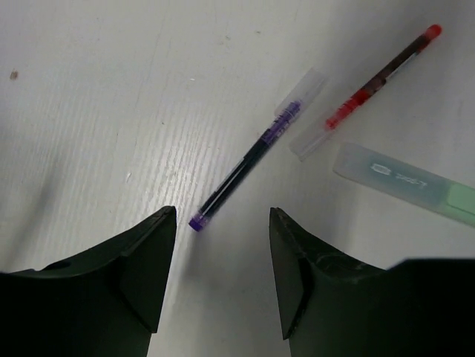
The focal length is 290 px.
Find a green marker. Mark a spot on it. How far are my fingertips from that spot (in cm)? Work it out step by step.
Where the fingertips would meet: pixel (221, 214), depth ≈ 14.9 cm
Green marker: pixel (404, 183), depth ≈ 19.8 cm
Ahead = object depth - fingertip depth = 19.8 - 14.9 = 4.9 cm
Right of the fingertips ≈ 12.3 cm
Down from the fingertips ≈ -1.5 cm
Distance = sqrt(ahead^2 + right^2 + down^2) = sqrt(4.9^2 + 12.3^2 + (-1.5)^2) = 13.3 cm
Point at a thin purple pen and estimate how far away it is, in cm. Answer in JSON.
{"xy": [249, 160], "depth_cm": 20.2}
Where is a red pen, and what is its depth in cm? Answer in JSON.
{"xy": [379, 78], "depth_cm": 20.7}
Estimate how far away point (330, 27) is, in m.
0.215
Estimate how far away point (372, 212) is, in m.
0.203
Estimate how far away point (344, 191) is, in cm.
20.4
